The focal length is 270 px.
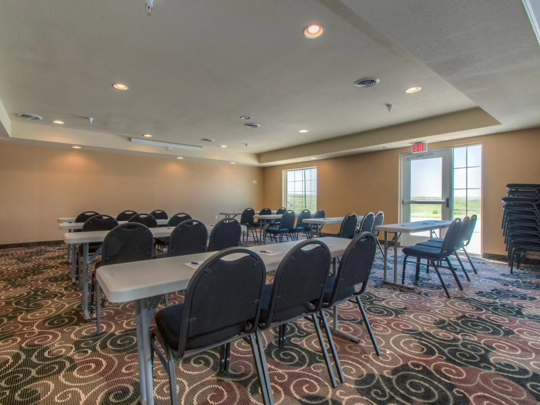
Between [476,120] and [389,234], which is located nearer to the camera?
[476,120]

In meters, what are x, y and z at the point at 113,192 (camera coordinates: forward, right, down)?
(7.23, -4.23, -0.26)

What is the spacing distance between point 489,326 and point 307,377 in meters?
1.86

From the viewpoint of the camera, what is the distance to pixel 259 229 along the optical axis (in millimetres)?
9361

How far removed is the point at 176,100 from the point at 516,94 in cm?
442

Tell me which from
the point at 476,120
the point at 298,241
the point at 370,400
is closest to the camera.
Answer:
the point at 370,400

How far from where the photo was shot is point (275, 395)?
1553mm

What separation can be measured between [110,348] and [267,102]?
3.66 metres

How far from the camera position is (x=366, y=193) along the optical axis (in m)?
7.12

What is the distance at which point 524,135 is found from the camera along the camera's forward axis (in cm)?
476

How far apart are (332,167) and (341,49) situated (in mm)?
5408

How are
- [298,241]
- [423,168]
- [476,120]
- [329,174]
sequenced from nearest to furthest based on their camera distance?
[298,241], [476,120], [423,168], [329,174]

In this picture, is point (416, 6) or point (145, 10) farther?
point (145, 10)

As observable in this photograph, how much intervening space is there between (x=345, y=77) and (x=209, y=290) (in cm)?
313

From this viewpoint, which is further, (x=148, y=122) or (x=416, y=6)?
(x=148, y=122)

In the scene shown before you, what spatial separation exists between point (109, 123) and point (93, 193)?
2453 millimetres

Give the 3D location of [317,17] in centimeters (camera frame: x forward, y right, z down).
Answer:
(221, 38, -150)

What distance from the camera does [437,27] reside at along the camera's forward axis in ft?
6.55

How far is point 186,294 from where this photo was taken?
3.58ft

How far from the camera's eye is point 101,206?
23.2ft

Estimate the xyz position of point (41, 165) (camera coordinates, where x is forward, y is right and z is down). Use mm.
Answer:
(6279, -5400, -877)

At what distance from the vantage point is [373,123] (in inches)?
219

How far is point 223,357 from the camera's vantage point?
1809mm
